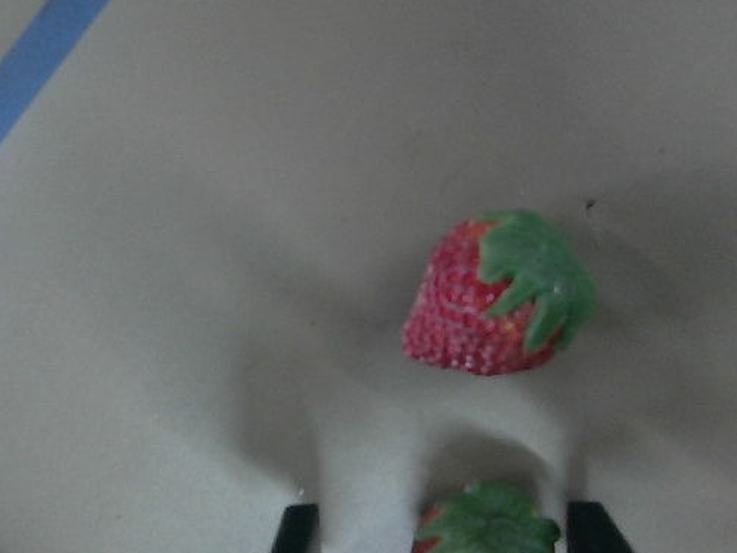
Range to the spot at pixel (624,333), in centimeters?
~15.0 cm.
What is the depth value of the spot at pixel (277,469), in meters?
~0.156 m.
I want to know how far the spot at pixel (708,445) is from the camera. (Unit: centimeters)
~15.2 cm.
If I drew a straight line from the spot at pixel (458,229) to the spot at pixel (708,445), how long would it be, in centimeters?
~7.8 cm.
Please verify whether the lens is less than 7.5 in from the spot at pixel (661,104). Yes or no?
Yes.
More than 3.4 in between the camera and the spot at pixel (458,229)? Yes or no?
Yes.
